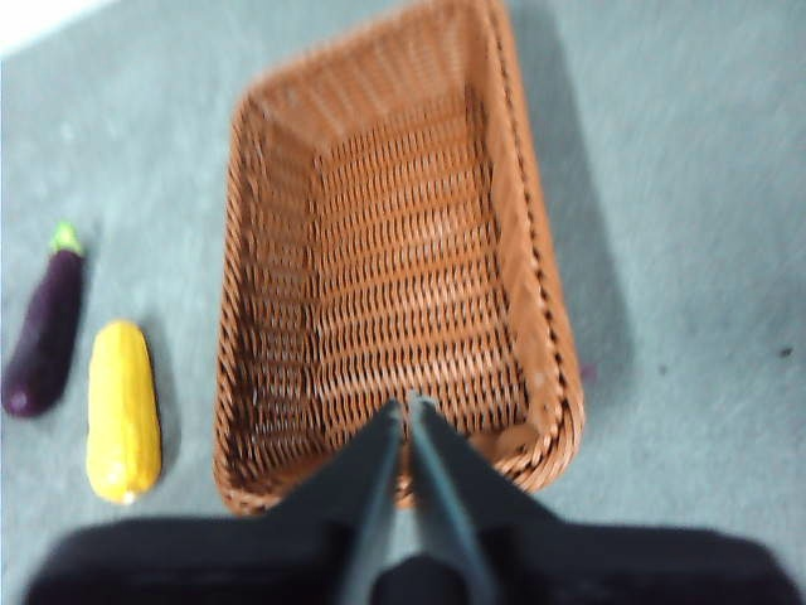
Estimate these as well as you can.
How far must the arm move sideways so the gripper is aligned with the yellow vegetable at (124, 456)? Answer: 18.8 centimetres left, more or less.
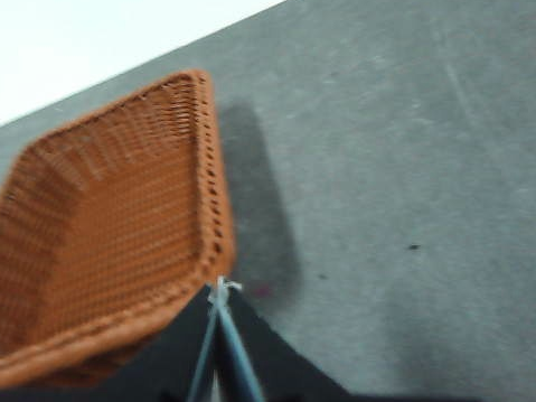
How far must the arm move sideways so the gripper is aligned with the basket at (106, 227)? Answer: 9.5 centimetres left, more or less.
